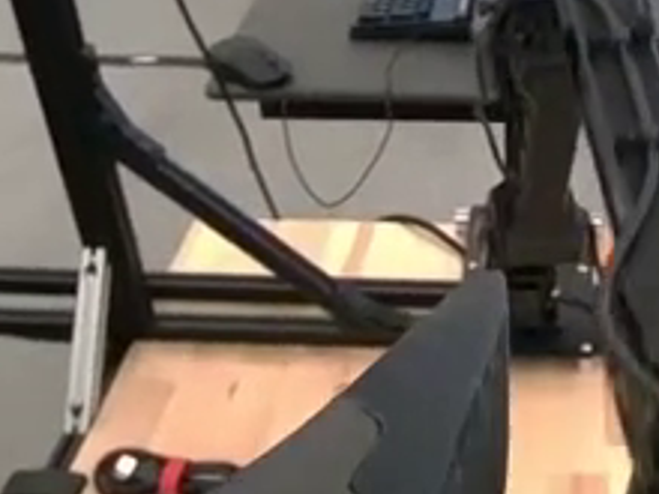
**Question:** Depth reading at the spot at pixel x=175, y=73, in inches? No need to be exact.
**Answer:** 123

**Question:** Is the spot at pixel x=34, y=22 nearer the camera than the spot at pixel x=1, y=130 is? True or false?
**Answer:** true

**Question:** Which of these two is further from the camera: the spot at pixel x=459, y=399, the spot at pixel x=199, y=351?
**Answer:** spot at pixel x=199, y=351

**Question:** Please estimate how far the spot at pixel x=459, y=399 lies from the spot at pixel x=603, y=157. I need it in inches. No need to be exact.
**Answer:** 16

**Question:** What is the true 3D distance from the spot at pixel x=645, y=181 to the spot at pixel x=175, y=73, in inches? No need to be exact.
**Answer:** 111

